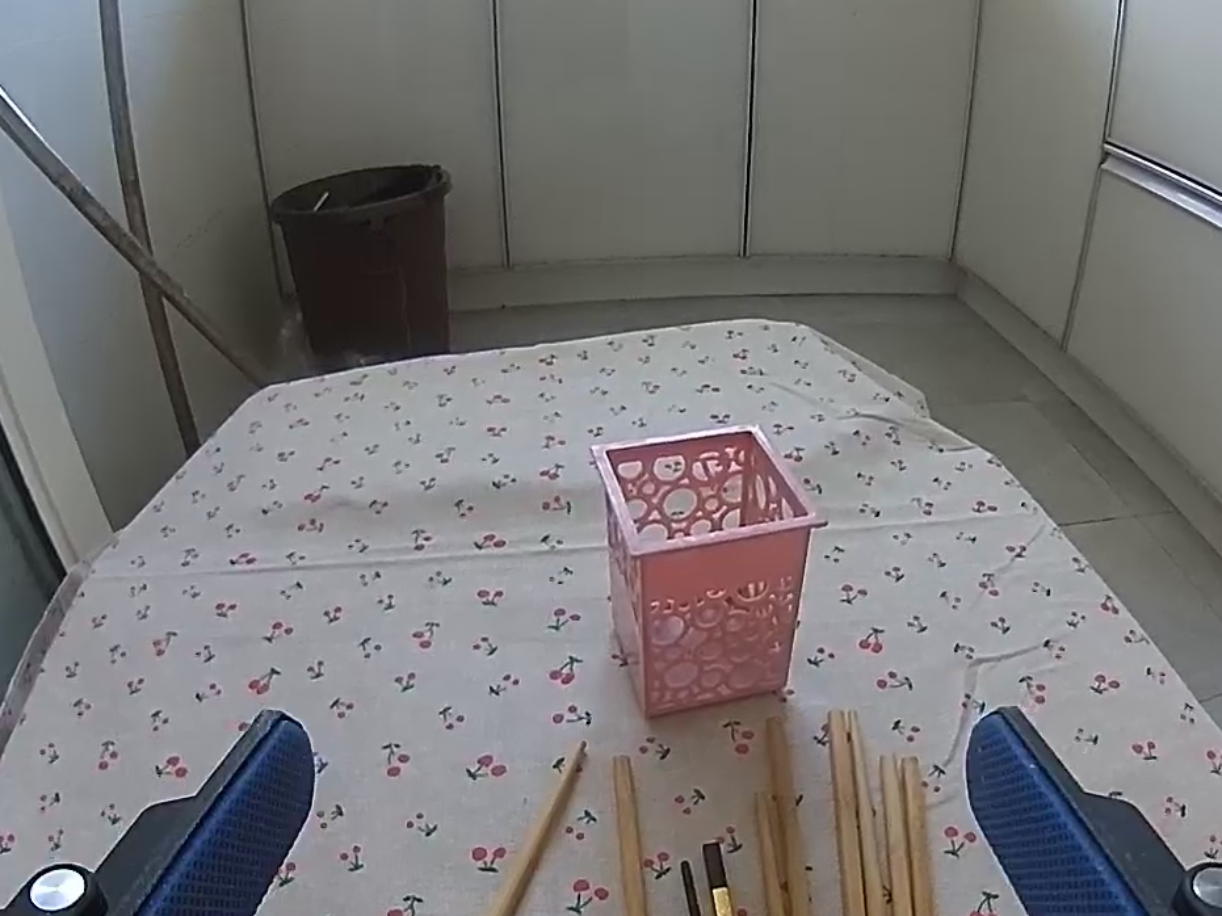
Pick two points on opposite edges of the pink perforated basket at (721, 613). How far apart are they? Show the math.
True size ~ 11.9 cm
Edge pixels: (700, 434), (734, 698)
Apparent size = sqrt((734 - 700)**2 + (698 - 434)**2) = 266 px
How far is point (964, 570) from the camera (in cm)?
43.4
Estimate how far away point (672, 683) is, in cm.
34.3
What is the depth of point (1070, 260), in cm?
104.1
